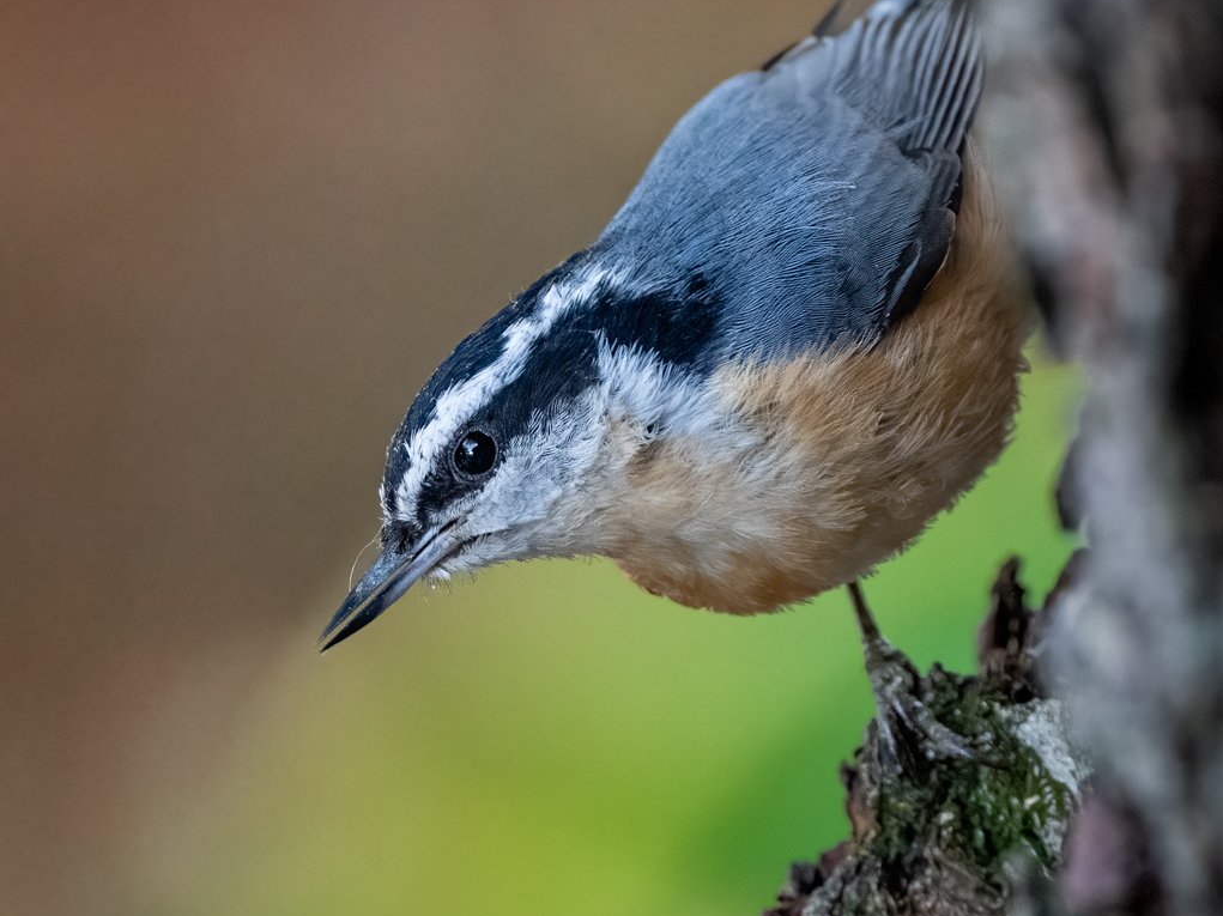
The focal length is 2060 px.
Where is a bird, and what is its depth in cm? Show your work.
Location: (746, 345)
Edge pixels: (321, 644), (982, 70)
Size in pixels = sqrt((982 - 321)^2 + (644 - 70)^2) = 875 px
Physical size ≈ 8.9 cm
Distance = focal length * physical size / size in pixels = 2060 * 8.9 / 875 = 21.0 cm
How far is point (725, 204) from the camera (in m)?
0.214
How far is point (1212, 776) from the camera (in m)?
0.125
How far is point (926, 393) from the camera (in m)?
0.202
